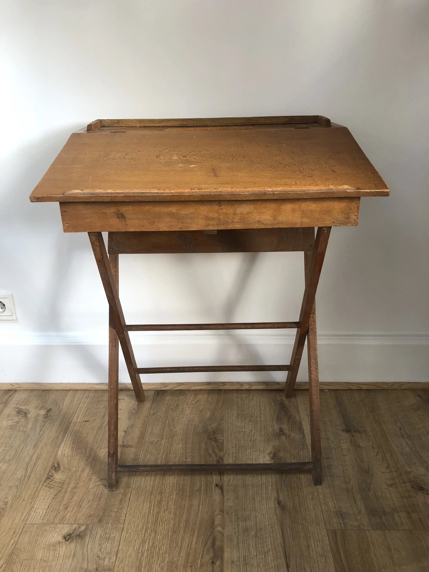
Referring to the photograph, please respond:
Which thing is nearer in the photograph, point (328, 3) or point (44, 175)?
point (44, 175)

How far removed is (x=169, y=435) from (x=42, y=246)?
88cm

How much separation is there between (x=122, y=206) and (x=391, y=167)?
3.42 feet

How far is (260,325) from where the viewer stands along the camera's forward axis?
5.64 ft

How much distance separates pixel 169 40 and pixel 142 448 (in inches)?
55.5

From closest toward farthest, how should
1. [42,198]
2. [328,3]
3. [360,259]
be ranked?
[42,198], [328,3], [360,259]

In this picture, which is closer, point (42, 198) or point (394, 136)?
point (42, 198)

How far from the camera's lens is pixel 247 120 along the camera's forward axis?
1607 mm

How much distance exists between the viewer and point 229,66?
162 centimetres

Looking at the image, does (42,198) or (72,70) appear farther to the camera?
(72,70)

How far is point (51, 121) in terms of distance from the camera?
170 centimetres

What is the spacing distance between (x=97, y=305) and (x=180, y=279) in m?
0.37

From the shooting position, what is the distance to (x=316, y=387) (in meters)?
1.61

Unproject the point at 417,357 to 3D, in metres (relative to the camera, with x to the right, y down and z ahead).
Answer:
(0.85, 0.30, 2.05)

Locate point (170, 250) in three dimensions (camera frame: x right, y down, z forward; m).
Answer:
(-0.15, -0.12, 1.67)

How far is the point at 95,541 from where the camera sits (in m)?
1.45

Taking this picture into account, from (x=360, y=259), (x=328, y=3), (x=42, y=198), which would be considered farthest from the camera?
(x=360, y=259)

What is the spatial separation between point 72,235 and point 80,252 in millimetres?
74

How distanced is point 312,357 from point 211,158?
0.74 metres

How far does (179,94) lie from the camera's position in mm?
1654

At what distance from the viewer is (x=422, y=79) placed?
1625 mm

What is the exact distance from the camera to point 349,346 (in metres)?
2.04

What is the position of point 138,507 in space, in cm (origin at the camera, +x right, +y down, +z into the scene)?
(-24, 70, 155)
